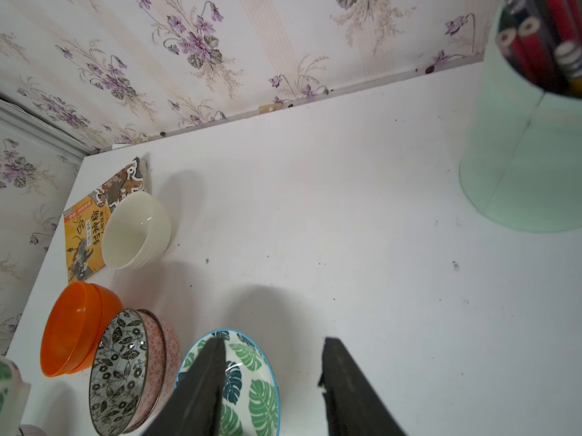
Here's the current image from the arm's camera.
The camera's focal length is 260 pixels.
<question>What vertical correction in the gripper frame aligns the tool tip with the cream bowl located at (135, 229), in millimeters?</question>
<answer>147 down</answer>
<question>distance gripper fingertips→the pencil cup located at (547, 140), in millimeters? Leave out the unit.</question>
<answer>166</answer>
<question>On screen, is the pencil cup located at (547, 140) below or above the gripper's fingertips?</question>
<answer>above</answer>
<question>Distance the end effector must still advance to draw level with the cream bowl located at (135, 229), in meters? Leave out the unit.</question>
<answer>0.314</answer>
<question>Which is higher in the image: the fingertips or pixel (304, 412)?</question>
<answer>the fingertips</answer>
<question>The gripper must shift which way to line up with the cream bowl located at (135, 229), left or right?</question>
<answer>left</answer>
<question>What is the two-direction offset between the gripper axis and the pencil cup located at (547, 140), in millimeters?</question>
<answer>140 to the right; 55 up</answer>
